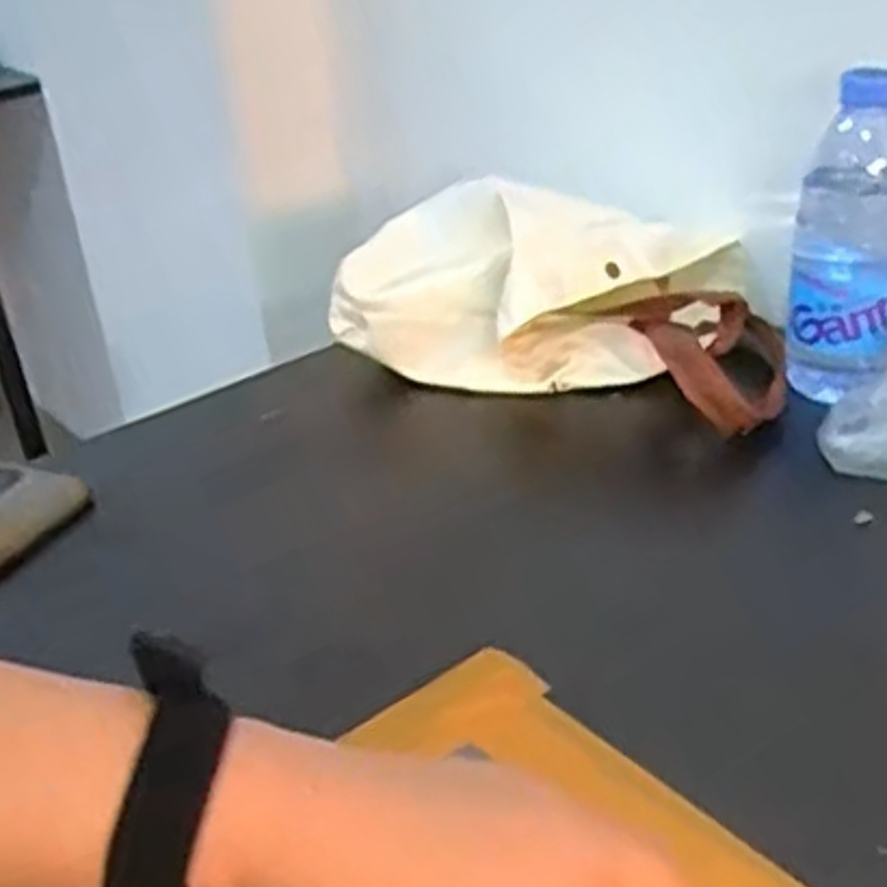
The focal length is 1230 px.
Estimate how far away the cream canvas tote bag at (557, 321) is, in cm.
81.8
